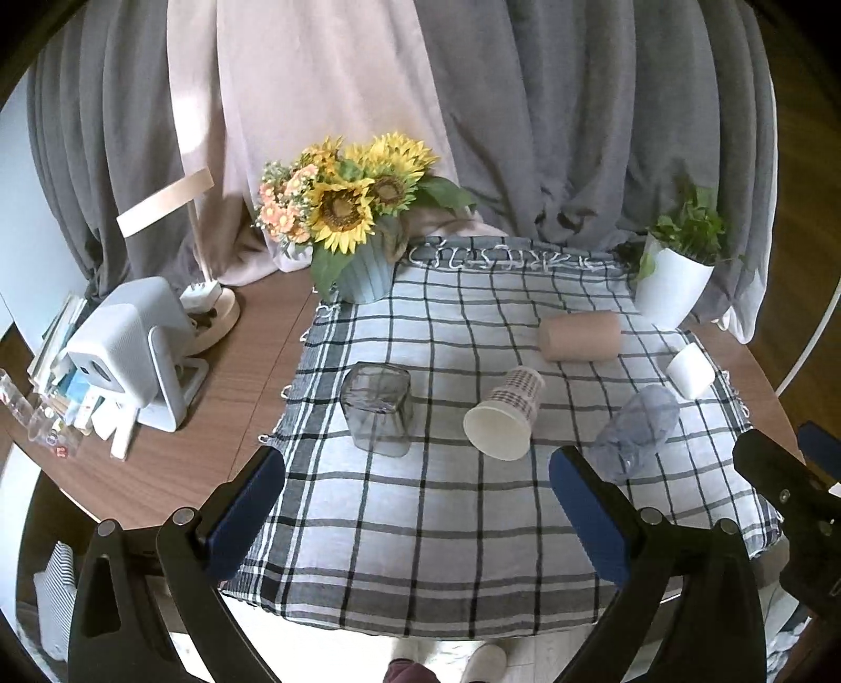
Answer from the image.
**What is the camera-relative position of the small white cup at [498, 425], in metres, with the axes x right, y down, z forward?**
[0.079, 0.067, 0.303]

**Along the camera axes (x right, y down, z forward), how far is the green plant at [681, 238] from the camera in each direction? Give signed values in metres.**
[0.417, -0.187, 0.354]

